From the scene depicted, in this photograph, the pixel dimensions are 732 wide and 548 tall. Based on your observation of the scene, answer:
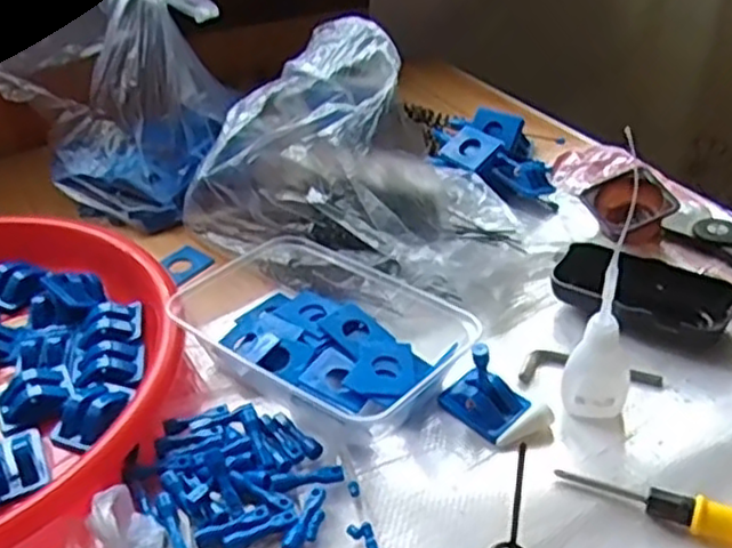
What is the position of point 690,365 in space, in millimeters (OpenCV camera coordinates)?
(192, 54, 464)

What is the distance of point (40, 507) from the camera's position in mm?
393

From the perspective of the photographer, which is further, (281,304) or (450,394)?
(281,304)

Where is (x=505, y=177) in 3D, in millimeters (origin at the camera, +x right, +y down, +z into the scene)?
(109, -76, 613)

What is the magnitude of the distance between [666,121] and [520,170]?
0.74 meters

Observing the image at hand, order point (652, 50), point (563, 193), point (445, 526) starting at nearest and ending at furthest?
1. point (445, 526)
2. point (563, 193)
3. point (652, 50)

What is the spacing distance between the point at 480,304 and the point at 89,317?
0.25 meters

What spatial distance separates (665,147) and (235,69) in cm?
74.5

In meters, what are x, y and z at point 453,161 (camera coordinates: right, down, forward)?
(0.069, -0.088, 0.615)

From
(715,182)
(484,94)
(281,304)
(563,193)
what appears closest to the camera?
(281,304)

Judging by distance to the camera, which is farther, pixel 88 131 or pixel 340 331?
pixel 88 131

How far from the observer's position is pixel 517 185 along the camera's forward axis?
1.993 ft

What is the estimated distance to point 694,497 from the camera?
1.230 feet

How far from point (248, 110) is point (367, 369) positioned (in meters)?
0.22

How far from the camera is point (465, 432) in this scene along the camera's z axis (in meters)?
0.44

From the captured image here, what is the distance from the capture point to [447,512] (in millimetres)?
389

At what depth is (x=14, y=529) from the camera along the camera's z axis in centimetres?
38.0

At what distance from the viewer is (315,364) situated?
1.521 ft

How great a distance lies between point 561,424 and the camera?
1.458 ft

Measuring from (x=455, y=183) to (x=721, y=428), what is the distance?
0.25 metres

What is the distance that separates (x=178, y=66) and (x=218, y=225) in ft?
0.43

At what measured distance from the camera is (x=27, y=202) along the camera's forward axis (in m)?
0.67

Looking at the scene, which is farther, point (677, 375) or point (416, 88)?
point (416, 88)
